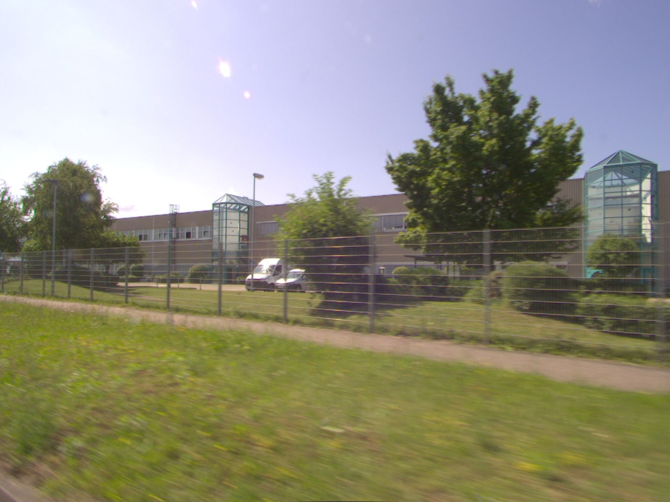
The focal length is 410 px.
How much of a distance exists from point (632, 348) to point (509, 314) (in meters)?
2.95

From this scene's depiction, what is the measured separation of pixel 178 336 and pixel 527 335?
21.5ft

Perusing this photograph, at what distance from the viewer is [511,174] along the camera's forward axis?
14.2 m

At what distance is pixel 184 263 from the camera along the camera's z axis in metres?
12.8

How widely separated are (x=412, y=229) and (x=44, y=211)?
2815 centimetres

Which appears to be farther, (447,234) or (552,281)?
(447,234)

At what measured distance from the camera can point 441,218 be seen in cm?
1517

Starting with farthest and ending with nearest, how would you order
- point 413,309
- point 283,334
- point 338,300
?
point 338,300
point 413,309
point 283,334

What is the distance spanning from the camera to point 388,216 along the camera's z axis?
46.7 metres

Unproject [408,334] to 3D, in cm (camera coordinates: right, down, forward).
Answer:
(151, 163, 833)

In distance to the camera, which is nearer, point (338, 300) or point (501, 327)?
point (501, 327)

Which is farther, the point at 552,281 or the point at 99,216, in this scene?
the point at 99,216

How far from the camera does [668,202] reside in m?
34.2

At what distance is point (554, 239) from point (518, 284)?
10765 millimetres

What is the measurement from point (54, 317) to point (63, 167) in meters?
22.4

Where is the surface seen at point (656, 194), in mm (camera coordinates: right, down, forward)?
(26305, -4416, 33257)

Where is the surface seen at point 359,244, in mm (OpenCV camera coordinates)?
(708, -172, 11875)

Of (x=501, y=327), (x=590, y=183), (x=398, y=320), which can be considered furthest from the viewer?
(x=590, y=183)

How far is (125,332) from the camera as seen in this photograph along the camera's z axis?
8418mm

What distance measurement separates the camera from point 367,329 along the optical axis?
351 inches

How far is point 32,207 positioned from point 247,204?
30.0m

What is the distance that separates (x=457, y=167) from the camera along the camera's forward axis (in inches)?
556

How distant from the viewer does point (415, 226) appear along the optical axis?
18492mm
